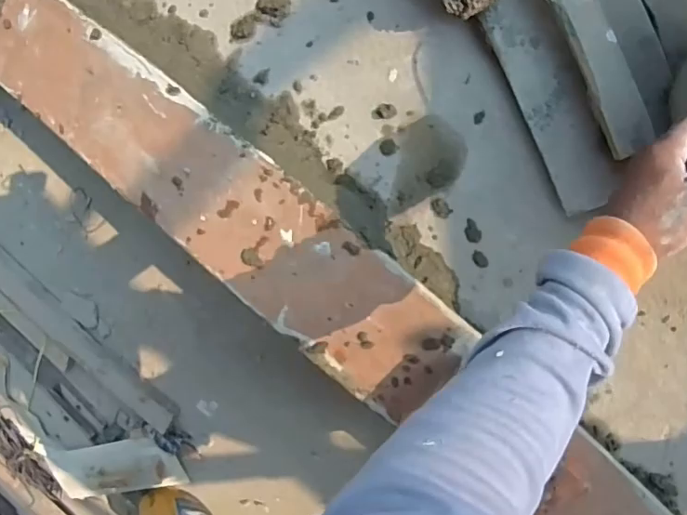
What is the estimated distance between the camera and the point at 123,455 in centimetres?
131.2

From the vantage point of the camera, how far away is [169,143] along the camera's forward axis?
60.5 centimetres

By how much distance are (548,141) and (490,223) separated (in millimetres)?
112

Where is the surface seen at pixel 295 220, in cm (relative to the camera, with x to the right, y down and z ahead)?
(-4.8, -3.8, 57.6)

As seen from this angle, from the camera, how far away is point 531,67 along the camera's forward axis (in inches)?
20.46

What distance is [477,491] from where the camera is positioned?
27.5 cm

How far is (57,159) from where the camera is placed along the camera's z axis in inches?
46.93

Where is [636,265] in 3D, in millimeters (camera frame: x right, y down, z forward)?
(181, -1, 324)

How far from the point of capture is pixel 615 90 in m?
0.451

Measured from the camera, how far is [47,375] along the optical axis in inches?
52.62

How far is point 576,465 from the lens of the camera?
50.8 cm

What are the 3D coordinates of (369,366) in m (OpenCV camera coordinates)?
(0.027, 0.114, 0.593)

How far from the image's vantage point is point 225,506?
1.335m

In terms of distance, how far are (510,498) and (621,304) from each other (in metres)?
0.134
